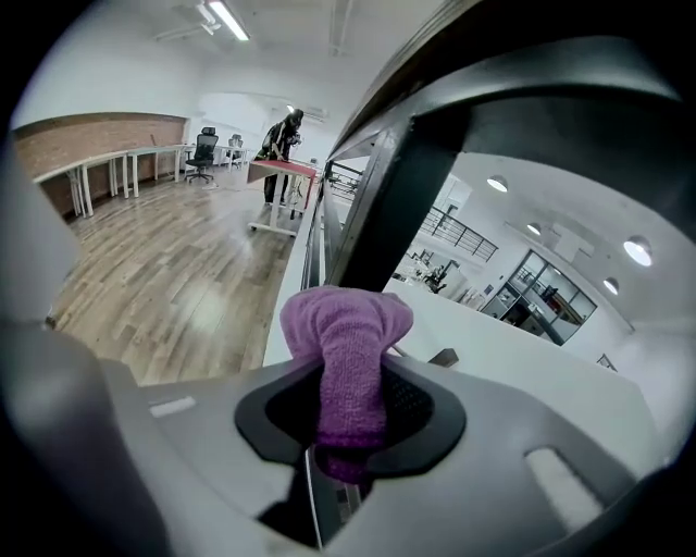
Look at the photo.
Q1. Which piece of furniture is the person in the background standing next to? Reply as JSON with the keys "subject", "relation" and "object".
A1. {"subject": "person", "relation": "next to", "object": "table with a red top"}

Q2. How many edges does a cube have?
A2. Twelve

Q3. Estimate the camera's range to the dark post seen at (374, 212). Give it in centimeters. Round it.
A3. 10 cm

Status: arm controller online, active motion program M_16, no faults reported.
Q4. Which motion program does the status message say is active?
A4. The active motion program is M_16.

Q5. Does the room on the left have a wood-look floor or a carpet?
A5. A wood-look floor

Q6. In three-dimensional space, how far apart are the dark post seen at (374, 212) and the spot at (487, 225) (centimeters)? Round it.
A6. 746 cm

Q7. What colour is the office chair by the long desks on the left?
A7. Black

